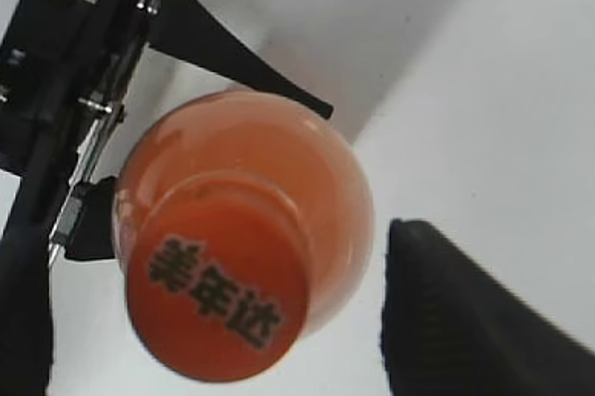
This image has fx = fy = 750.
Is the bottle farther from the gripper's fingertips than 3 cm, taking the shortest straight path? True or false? false
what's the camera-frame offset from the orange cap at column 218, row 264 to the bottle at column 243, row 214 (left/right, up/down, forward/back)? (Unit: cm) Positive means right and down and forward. [0.4, -0.7, 0.1]
